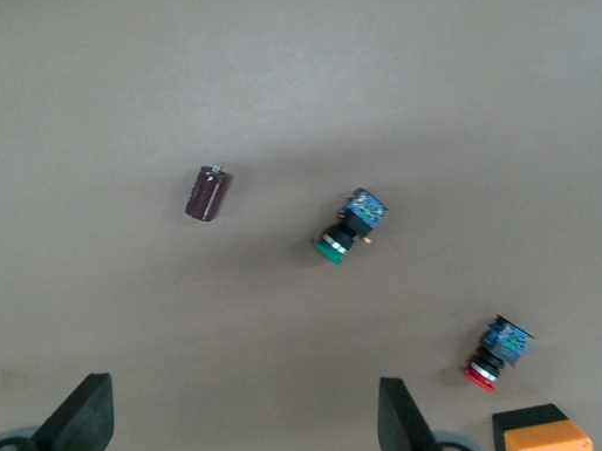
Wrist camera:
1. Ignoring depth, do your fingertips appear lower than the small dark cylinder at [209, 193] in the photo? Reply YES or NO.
YES
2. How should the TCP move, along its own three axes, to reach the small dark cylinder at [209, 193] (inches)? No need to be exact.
left by 2in; up by 2in; forward by 12in
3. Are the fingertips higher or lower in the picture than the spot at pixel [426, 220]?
lower
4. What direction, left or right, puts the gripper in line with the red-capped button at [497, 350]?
right
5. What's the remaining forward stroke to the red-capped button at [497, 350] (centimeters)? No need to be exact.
31cm
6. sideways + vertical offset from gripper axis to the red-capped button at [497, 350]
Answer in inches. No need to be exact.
right by 10in; down by 5in
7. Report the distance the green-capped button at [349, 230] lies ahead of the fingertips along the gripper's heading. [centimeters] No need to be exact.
31cm
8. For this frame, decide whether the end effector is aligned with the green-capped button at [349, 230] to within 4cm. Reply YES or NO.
NO
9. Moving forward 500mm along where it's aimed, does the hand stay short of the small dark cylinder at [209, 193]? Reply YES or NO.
NO
